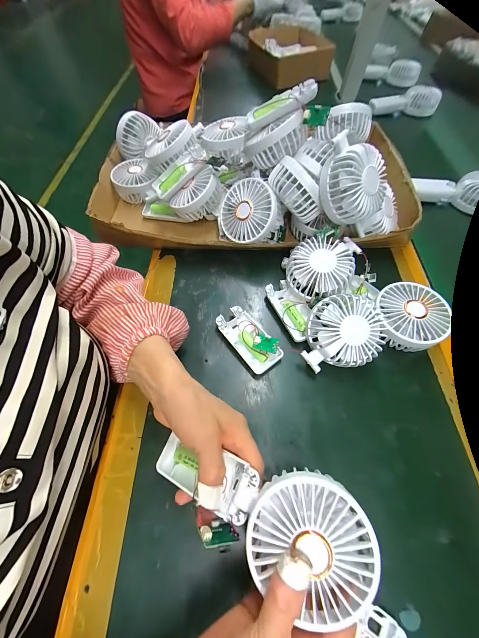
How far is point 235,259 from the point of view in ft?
1.318

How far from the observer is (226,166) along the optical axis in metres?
0.391

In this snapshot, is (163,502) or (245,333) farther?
(245,333)

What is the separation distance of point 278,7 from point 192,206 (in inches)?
37.23

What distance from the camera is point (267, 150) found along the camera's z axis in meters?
0.346

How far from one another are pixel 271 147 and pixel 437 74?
1.051 metres

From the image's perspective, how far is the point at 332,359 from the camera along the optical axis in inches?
11.41

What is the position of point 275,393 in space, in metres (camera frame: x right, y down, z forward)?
(0.044, 0.090, 0.305)

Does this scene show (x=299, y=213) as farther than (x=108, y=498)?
Yes

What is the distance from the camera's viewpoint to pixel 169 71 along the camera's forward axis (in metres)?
0.854

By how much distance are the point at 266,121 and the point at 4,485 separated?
445 millimetres

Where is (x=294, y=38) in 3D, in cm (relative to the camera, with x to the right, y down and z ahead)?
(15.8, -81.5, 73.6)

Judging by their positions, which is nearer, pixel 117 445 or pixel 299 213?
pixel 117 445

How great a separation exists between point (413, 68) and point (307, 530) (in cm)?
116.7

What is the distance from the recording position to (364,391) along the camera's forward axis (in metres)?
0.304

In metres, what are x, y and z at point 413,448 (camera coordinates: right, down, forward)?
(0.189, 0.141, 0.275)

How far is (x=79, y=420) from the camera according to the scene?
20.1 centimetres

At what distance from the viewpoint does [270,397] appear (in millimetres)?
302

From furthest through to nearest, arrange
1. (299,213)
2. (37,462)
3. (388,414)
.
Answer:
1. (299,213)
2. (388,414)
3. (37,462)

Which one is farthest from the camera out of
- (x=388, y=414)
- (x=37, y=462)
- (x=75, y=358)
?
(x=388, y=414)

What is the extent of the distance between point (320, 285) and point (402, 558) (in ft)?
0.927

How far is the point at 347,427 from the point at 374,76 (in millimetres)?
1033

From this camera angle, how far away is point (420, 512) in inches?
9.64
